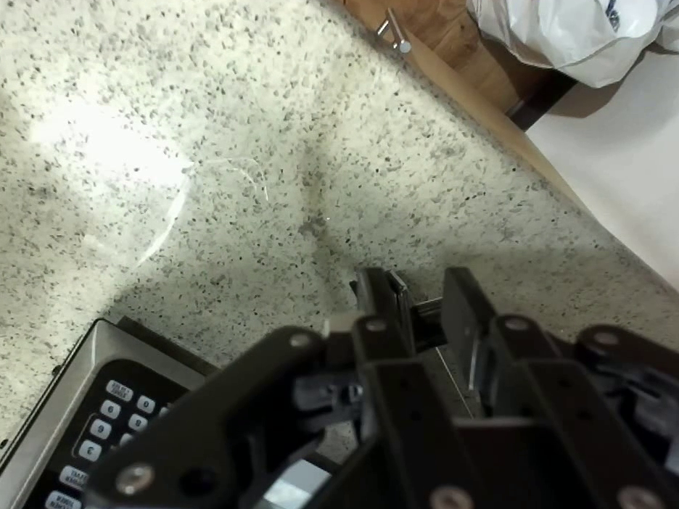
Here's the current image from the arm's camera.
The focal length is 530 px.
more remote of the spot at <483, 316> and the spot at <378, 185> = the spot at <378, 185>
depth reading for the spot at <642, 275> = 0.378 meters
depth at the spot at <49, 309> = 0.400 meters
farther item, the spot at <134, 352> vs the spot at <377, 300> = the spot at <134, 352>
